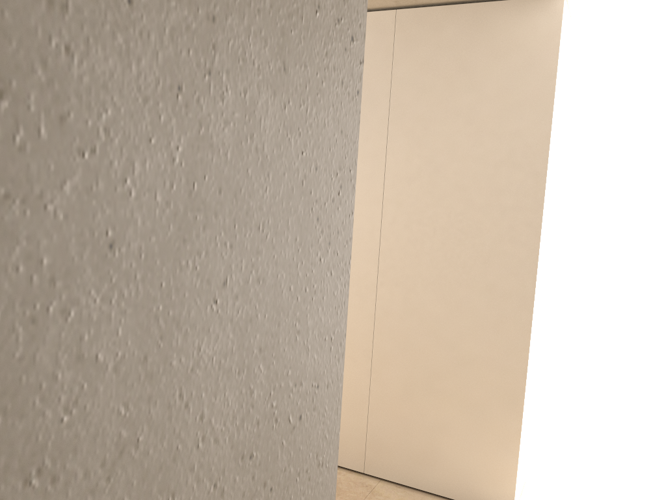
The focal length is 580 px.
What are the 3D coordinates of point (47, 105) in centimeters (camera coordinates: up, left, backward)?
(6, 11, -23)

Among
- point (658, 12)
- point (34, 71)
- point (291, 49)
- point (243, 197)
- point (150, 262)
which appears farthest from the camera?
point (658, 12)

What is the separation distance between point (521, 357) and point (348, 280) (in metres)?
2.48

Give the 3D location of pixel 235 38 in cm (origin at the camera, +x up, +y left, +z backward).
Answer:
(12, 6, -33)

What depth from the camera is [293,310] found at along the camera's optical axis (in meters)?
0.42

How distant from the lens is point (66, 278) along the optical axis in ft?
0.80

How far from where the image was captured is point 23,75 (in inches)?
8.5

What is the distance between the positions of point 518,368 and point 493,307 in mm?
314

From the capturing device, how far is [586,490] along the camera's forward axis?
3.17 metres

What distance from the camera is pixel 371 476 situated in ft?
10.5

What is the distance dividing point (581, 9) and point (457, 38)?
2.02 ft

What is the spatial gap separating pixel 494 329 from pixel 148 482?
105 inches

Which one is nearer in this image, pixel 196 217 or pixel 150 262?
pixel 150 262

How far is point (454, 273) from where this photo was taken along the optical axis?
288cm

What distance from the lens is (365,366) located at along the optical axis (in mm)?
3137

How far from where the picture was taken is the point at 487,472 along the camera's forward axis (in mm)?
2881

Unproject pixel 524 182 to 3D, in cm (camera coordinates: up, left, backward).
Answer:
(32, -90, -271)

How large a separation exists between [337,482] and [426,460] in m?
0.49

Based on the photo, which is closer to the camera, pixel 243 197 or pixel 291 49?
pixel 243 197

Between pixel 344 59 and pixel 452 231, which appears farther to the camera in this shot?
pixel 452 231

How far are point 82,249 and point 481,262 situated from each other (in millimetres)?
2705

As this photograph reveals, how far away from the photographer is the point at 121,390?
0.28m

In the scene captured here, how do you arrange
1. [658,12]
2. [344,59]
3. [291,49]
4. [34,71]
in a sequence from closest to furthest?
[34,71] → [291,49] → [344,59] → [658,12]
